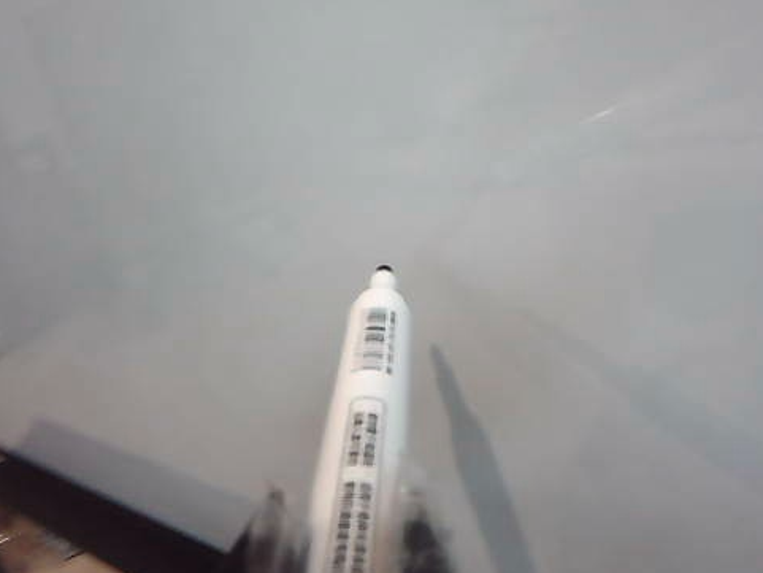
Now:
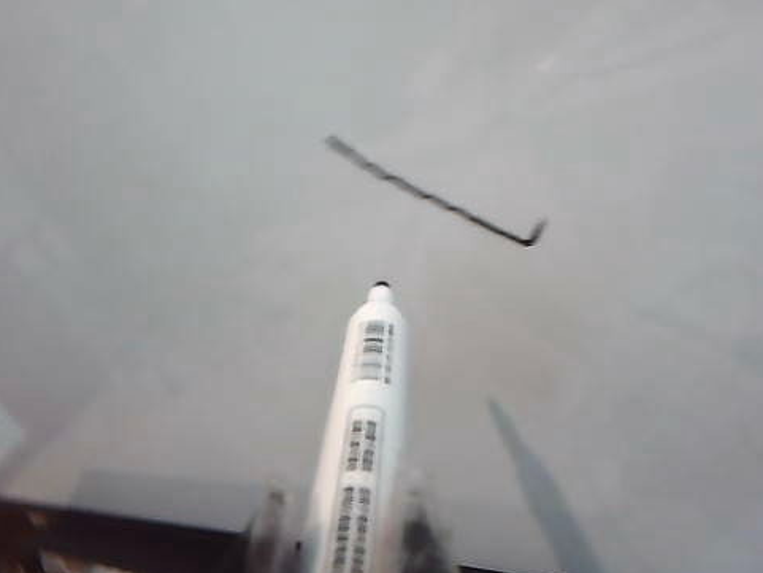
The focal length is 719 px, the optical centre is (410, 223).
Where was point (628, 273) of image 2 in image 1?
[577, 420]
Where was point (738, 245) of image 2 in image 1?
[683, 432]
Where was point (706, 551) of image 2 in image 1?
out of view
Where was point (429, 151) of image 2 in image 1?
[417, 253]
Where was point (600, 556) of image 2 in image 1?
out of view
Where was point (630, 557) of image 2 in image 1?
out of view
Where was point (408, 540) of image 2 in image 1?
on the gripper
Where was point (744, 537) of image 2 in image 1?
out of view
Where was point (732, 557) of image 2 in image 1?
out of view
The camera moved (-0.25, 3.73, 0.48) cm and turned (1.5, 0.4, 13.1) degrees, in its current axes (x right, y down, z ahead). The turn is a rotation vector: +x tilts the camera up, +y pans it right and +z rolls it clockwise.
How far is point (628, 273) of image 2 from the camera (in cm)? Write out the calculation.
Same point in image 1: (577, 420)
Lens distortion: small
Without the rotation = (577, 420) rotated by (-1.5, -0.4, -13.1) degrees = (615, 397)
Shift in y = 397 - 273 = 124 px
Pixels from centre = 397 - 223 = 174 px
Depth = (focal length · move down - pixels from centre · move ahead) / shift = (719 · 3.73 - 174 · 0.48) / 124 = (2681.87 - 83.52) / 124 = 2598.35 / 124 = 21.0 cm
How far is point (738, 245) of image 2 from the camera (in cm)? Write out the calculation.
Same point in image 1: (683, 432)
Lens distortion: small
Without the rotation = (683, 432) rotated by (-1.5, -0.4, -13.1) degrees = (722, 385)
Shift in y = 385 - 245 = 140 px
Pixels from centre = 385 - 223 = 162 px
Depth = (focal length · move down - pixels from centre · move ahead) / shift = (719 · 3.73 - 162 · 0.48) / 140 = (2681.87 - 77.76) / 140 = 2604.11 / 140 = 18.6 cm
